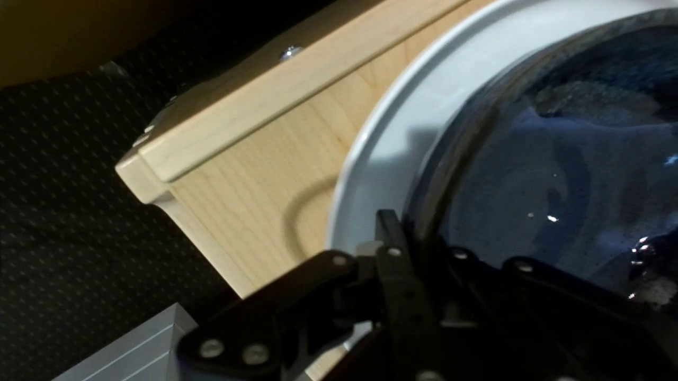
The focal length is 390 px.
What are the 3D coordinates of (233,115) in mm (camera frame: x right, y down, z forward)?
(-47, -35, 175)

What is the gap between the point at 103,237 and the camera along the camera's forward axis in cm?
92.1

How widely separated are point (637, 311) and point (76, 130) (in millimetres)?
984

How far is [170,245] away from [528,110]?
957 mm

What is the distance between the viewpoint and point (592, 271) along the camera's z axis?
0.207 meters

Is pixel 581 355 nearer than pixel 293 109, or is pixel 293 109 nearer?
pixel 581 355

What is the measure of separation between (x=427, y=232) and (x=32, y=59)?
14.96 inches

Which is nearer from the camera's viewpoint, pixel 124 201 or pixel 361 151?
pixel 361 151

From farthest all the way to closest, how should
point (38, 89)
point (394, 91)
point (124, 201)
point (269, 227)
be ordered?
point (124, 201) → point (38, 89) → point (269, 227) → point (394, 91)

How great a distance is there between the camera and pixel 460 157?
0.145m

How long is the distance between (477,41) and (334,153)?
0.086m

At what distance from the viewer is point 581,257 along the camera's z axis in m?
0.206

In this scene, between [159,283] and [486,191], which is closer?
[486,191]

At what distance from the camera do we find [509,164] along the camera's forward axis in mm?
187

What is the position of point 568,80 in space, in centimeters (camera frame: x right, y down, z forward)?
(10.0, -4.9, 17.0)

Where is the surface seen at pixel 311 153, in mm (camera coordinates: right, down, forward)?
(-13, -19, 190)

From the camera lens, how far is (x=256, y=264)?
0.205 m

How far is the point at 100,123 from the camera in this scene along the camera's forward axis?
838mm

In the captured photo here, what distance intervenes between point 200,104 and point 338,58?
0.074 m

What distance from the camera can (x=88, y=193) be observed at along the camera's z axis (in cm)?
88.1

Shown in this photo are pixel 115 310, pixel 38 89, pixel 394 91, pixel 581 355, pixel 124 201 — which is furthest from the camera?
pixel 115 310

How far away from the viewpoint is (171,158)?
6.86 inches

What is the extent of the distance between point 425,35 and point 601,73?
78mm
